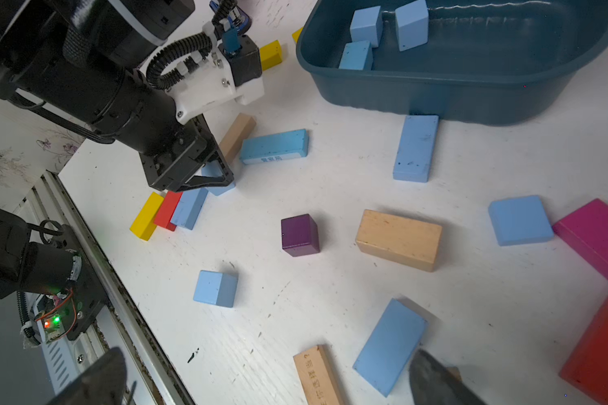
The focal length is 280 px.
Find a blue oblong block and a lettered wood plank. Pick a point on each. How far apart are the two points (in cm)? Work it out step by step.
Blue oblong block: pixel (390, 344), depth: about 20.8 cm
Lettered wood plank: pixel (326, 402), depth: about 21.3 cm
Offset in the image plane: about 6.5 cm
Depth offset = 21.3 - 20.8 = 0.5 cm
Distance = sqrt(offset in the image plane^2 + depth offset^2) = sqrt(6.5^2 + 0.5^2) = 6.5 cm
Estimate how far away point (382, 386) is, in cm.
20.1
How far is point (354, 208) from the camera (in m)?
0.276
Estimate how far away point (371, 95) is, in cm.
27.8
